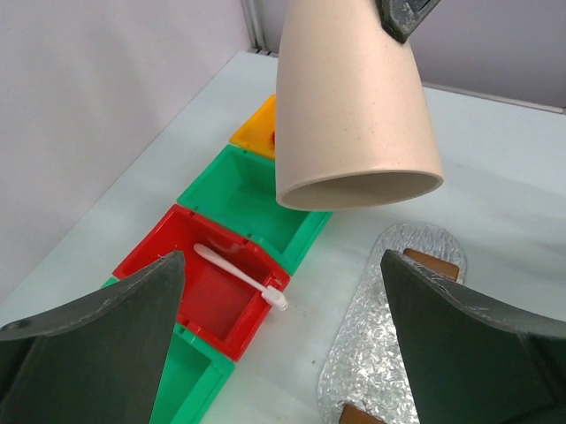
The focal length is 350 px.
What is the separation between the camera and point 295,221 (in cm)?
51.6

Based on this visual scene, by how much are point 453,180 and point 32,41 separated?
603 mm

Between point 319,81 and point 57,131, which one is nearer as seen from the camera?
point 319,81

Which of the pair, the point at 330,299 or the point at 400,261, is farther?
the point at 330,299

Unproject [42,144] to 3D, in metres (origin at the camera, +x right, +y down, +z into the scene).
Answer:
(-0.345, -0.099, 0.484)

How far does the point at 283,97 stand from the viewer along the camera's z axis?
0.161 m

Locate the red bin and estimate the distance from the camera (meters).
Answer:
(199, 305), 0.462 meters

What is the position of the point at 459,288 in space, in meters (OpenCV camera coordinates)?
(0.051, 0.022, 0.101)

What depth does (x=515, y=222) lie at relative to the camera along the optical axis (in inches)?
18.41

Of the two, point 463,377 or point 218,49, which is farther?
point 218,49

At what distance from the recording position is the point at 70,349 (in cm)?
7.3

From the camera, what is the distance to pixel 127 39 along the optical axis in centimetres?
54.3

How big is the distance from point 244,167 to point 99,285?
0.277 meters

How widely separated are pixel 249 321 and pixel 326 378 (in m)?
0.109

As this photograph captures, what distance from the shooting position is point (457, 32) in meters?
0.604

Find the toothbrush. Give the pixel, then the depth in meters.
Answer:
[239, 274], 0.438 meters

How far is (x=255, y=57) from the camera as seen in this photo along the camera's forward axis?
30.08 inches

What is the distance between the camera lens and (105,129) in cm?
56.3

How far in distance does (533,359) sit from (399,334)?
73mm
